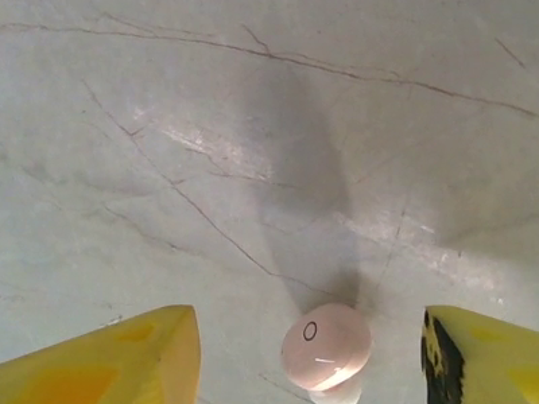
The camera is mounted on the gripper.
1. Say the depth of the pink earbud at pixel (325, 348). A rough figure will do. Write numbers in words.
one hundred fifteen millimetres
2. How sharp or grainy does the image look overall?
The image is somewhat soft and slightly grainy, though the main features are still easy to make out.
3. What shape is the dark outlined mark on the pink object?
A small oval ring
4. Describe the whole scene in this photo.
A small, smooth pale pink object with a dark ring-like mark sits on a light grey-green surface with dark vein-like lines. Yellow gripper fingers reach in at the lower left and lower right, on either side of the object. A soft shadow stretches across the surface behind it.
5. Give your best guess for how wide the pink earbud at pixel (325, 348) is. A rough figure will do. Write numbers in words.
nineteen millimetres
